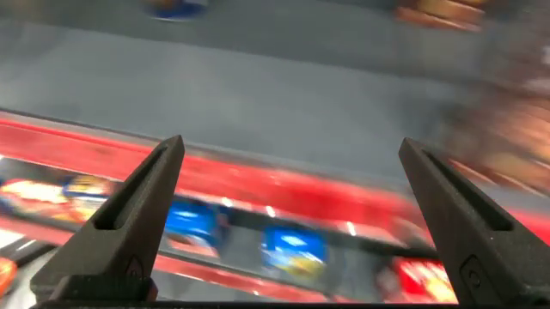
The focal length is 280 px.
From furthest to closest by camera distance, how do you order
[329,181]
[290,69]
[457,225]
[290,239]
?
1. [290,239]
2. [290,69]
3. [329,181]
4. [457,225]

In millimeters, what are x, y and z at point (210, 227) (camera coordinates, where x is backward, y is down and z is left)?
(-505, 129, 113)

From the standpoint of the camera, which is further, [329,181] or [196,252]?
[196,252]

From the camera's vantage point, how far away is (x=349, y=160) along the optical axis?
243mm

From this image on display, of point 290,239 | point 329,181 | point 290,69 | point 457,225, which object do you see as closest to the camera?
point 457,225

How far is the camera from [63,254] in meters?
0.068

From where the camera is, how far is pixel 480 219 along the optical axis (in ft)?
0.269

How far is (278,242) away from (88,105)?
339mm

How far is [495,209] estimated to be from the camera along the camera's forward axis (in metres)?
0.081

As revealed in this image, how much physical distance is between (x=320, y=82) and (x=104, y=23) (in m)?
0.287

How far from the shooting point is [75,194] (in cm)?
48.8

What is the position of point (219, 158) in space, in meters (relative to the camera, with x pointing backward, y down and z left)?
(-0.241, 0.003, 0.046)

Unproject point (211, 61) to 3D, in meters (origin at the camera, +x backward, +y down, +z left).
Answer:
(-0.316, -0.105, 0.070)

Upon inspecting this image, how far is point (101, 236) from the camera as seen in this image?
73 mm

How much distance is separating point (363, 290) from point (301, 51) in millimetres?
455

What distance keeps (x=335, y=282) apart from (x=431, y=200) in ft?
1.668

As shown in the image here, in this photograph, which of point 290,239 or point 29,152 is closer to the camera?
point 29,152

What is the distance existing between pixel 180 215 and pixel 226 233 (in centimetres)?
12.8

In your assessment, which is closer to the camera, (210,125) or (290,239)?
(210,125)

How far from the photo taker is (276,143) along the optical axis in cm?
25.0

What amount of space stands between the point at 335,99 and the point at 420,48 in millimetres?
148

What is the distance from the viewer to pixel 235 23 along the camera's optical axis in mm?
363

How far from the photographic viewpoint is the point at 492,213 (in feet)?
0.268
